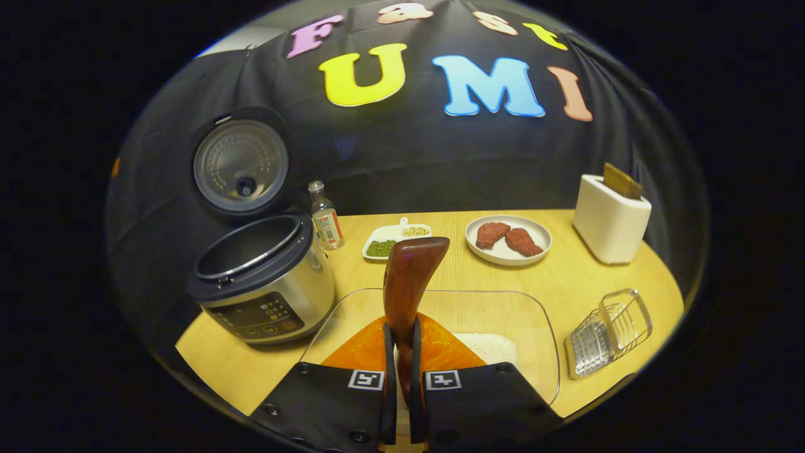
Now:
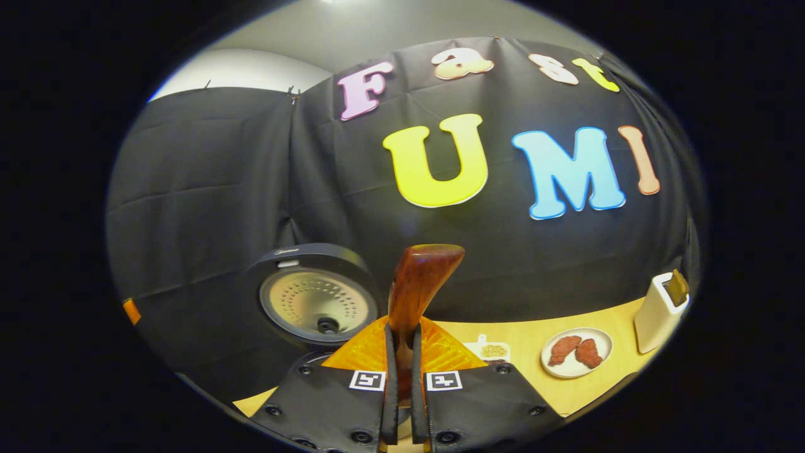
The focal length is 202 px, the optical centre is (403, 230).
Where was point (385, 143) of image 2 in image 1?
[320, 67]
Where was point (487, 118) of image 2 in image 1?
[412, 46]
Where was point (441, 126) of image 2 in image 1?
[370, 51]
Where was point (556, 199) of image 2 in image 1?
[470, 101]
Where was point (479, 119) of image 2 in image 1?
[404, 46]
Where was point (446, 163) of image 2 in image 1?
[370, 75]
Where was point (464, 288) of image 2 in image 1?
[385, 180]
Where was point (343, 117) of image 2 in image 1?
[289, 55]
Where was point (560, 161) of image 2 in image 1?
[476, 76]
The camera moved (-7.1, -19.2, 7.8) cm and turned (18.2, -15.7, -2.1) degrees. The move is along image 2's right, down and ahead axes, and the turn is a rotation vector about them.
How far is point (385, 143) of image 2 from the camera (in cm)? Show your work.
In image 1: (320, 67)
Lens distortion: too large to triangulate
Depth by eye ≈ 65.8 cm
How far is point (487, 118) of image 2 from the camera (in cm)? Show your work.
In image 1: (412, 46)
Lens distortion: too large to triangulate
Depth by eye ≈ 52.4 cm
